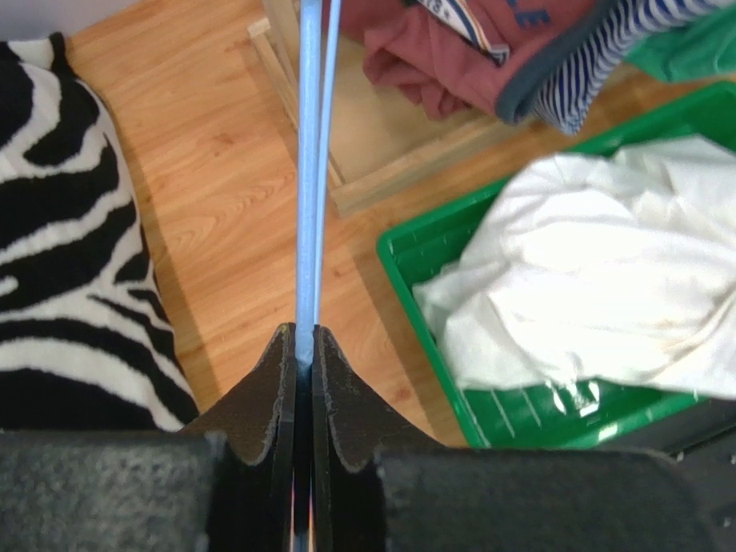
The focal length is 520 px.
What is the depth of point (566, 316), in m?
0.43
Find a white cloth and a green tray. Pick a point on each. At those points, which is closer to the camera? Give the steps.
White cloth: at (611, 285), depth ≈ 42.8 cm
Green tray: at (573, 417), depth ≈ 49.0 cm
Compare the depths: 42.8 < 49.0
Closer to the camera: white cloth
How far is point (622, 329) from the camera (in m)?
0.43
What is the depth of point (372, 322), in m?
0.55
